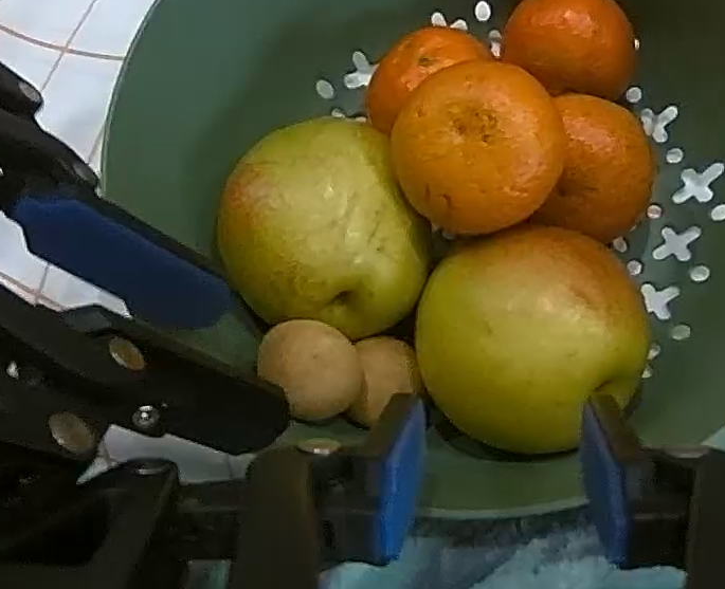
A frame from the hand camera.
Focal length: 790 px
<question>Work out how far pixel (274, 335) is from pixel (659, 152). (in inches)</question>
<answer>5.5</answer>
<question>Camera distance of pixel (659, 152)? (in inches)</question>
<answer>9.7</answer>
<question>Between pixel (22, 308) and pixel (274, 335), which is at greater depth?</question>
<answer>pixel (274, 335)</answer>
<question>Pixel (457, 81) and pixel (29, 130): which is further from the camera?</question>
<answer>pixel (457, 81)</answer>
